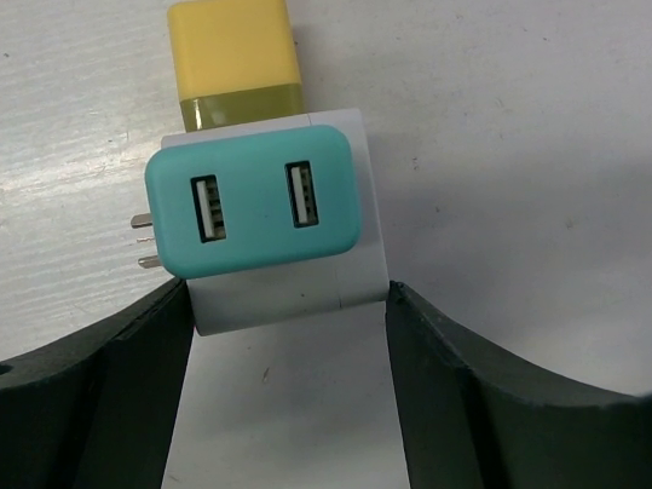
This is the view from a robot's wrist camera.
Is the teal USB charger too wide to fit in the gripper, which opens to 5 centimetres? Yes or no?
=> No
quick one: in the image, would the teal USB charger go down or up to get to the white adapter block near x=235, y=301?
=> Down
